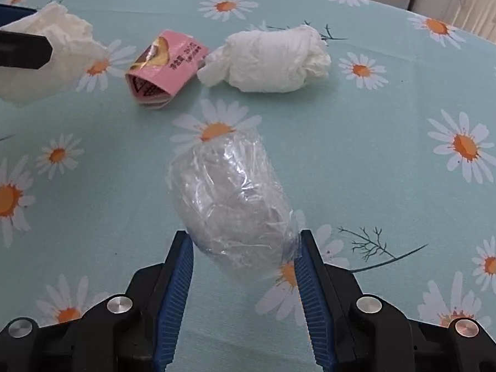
> For the longest reach from an image edge to the pink peach-print carton seen at (173, 58), should the arm enter from the right or left edge?
right
> On which side should I place a label so it stays clear of the pink peach-print carton seen at (173, 58), right or left?
right
